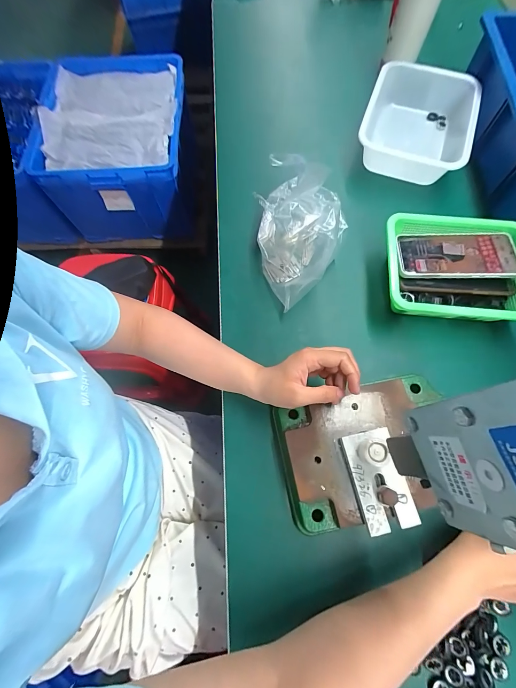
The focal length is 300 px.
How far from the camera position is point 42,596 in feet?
0.668

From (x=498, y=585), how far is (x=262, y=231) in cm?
50.2

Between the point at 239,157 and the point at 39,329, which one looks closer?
the point at 39,329

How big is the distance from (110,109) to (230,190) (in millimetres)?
568

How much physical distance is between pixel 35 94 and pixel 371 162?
1322 millimetres

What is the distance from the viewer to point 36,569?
20.4cm

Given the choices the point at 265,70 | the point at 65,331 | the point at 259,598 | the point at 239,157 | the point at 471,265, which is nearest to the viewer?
the point at 65,331

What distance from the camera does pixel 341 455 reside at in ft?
1.178

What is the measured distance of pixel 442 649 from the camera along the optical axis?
1.044 feet

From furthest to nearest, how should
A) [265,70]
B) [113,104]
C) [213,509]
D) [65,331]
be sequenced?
[113,104]
[265,70]
[213,509]
[65,331]

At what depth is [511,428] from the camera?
0.133m

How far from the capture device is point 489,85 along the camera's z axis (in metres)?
0.564

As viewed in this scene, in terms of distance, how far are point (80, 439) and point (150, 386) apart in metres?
0.759

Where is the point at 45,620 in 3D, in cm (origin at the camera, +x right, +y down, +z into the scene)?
(-14.6, 19.0, 20.6)

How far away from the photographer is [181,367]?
41.7 centimetres

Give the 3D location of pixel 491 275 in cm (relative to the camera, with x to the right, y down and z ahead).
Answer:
(33.2, -9.7, 42.5)

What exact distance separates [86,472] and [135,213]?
43.03 inches

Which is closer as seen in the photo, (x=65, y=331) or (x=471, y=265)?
(x=65, y=331)

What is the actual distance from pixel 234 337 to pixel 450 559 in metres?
0.364

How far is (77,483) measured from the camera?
0.264m

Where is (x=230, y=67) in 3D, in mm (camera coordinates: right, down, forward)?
(-99, -993, 1075)

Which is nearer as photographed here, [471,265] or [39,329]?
[39,329]

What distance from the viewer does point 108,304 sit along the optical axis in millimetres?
360
